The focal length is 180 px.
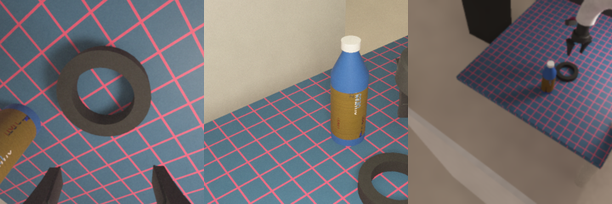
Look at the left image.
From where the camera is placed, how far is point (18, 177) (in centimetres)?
35.6

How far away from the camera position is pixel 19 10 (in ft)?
0.690

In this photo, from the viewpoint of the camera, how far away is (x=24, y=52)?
0.766ft

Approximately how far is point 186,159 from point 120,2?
23.4cm

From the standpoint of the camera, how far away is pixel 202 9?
180 mm

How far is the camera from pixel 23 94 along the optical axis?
264mm

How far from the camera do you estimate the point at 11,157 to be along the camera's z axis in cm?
21.9

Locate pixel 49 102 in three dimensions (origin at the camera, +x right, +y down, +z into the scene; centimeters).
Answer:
(-7.5, 0.0, 26.3)

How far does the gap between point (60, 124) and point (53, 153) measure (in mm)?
64

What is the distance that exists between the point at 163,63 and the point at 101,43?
0.077 metres

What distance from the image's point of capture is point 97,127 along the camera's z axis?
0.241m

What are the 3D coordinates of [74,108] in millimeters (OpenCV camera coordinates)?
(-35, 8, 232)

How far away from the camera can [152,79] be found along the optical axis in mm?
223

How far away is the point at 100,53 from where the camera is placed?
19.4cm

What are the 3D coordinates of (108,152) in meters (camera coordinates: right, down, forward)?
(0.010, 0.080, 0.291)
